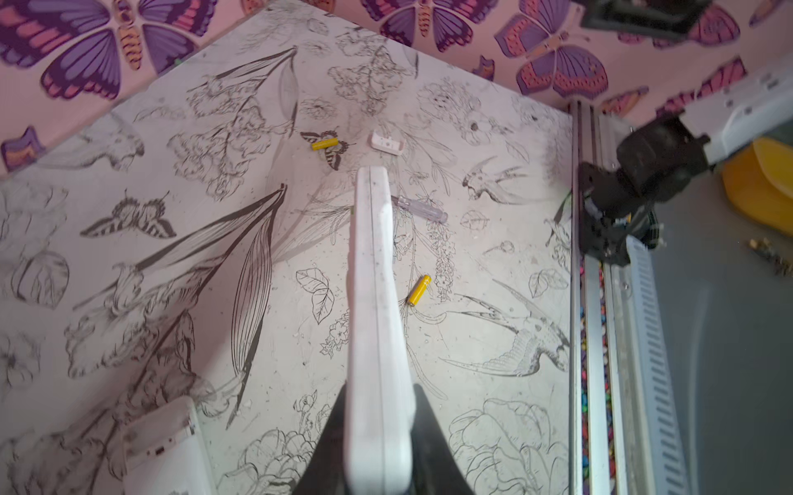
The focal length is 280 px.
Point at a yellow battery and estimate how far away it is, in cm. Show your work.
Location: (422, 286)
Edge pixels: (410, 304), (428, 276)
Apparent span = √((428 − 410)² + (304 − 276)²) = 33 px
Actual span ≈ 4.2 cm
Depth = focal length × actual span / apparent span = 280 × 4.2 / 33 = 35.6 cm
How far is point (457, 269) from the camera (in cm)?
37.8
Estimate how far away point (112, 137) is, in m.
0.385
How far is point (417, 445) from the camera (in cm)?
6.6
